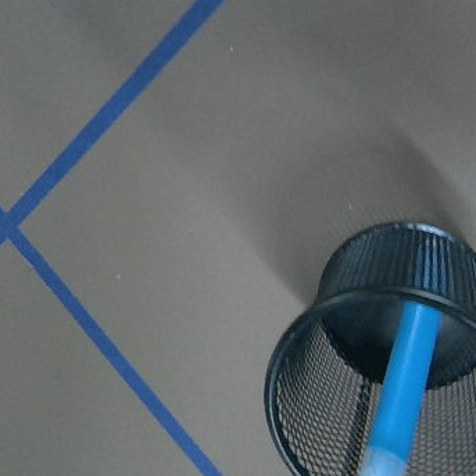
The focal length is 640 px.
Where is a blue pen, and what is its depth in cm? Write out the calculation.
Location: (405, 374)
Edges: (376, 412), (417, 423)
Apparent size = sqrt((417 - 376)^2 + (423 - 412)^2) = 42 px
Actual size: about 1.5 cm
Depth = focal length * actual size / apparent size = 640 * 1.5 / 42 = 22.9 cm
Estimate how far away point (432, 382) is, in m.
0.308
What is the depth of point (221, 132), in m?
0.321
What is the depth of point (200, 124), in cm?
32.4
